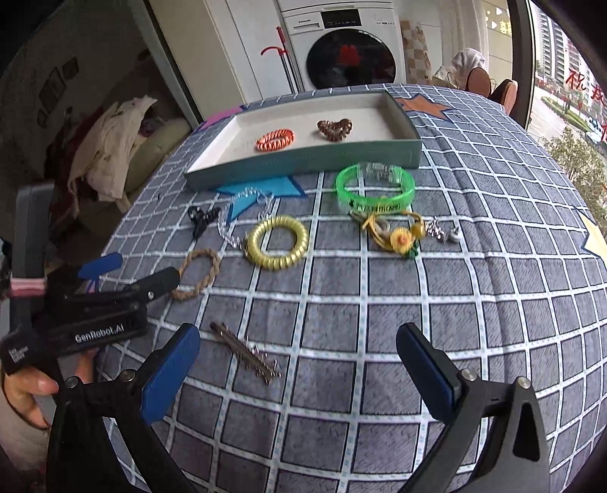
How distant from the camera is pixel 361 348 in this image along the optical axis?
0.448ft

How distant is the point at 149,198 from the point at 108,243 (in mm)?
110

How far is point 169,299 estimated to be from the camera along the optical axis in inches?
7.75

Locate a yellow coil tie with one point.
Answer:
(276, 241)

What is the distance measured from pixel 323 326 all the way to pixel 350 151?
17.4 cm

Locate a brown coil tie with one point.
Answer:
(334,128)

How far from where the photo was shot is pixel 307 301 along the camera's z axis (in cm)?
16.5

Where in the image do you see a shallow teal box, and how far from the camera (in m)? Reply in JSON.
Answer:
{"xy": [303, 161], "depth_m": 0.238}

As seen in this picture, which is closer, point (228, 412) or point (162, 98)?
point (228, 412)

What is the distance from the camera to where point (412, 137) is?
0.218m

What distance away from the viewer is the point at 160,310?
0.192 m

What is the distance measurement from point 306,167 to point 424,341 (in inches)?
8.49

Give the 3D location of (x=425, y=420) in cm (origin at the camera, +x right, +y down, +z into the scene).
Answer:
(7.6, 9.6, 9.8)

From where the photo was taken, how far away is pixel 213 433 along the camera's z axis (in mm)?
120

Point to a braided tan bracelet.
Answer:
(197, 273)

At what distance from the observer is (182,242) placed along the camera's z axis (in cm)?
24.0

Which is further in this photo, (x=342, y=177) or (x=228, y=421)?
(x=342, y=177)

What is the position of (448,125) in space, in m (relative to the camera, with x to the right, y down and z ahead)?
(0.239, -0.211, 0.265)

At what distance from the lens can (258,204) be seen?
0.793 feet

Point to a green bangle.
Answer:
(374, 187)

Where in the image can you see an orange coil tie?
(274,140)

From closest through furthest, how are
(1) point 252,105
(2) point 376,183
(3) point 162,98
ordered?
(2) point 376,183, (1) point 252,105, (3) point 162,98

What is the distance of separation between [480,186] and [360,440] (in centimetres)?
25.9
